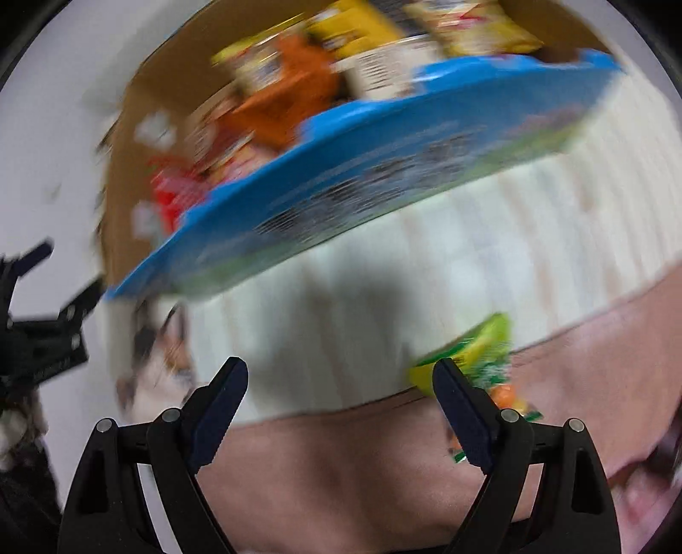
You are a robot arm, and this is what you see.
What distance is the spot at pixel 560,278 from the camera at? No need to be exact. about 0.13 m
What distance is the spot at pixel 547,405 from the camera at? No need to be exact. about 0.14 m
What distance is the spot at pixel 384,250 from the camera at? No need to be exact. about 0.17 m
